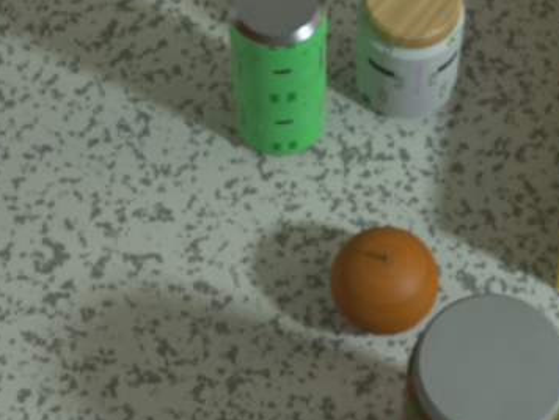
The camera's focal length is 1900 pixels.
> How far is the spot at pixel (333, 125) away from the jar at (481, 412)?
A: 46 in
B: 23 in
C: 11 in
C: 11 in
> Which of the jar at (481, 412) and the spot at pixel (333, 125) is at the greater distance from the camera?
A: the spot at pixel (333, 125)
B: the jar at (481, 412)
A: the spot at pixel (333, 125)
> Tell me the distance between the camera and the spot at pixel (308, 180).
A: 4 in
B: 9 in
C: 44 in
D: 20 in
C: 44 in
> How far back from the lens is the spot at pixel (387, 323)?
A: 206 in
B: 120 in
C: 70 in
D: 41 in
D: 41 in
